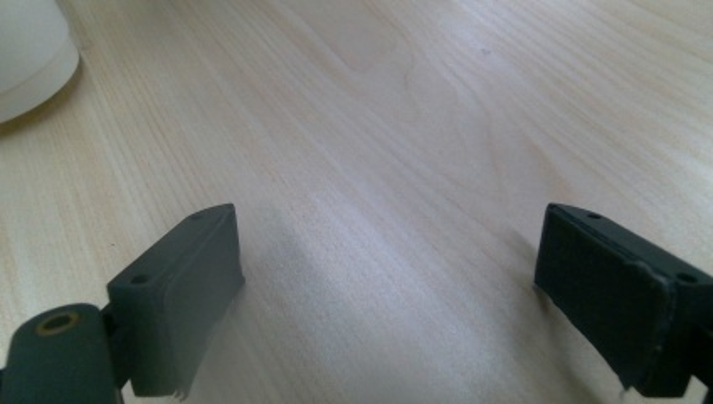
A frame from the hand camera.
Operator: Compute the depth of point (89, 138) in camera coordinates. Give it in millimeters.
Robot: 129 mm
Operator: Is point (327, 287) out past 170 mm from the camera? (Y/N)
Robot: N
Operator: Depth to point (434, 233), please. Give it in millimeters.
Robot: 110 mm
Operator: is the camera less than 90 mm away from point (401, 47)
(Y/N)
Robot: N
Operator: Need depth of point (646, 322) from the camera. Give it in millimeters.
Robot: 60 mm
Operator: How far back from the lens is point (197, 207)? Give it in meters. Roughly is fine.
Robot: 0.12 m
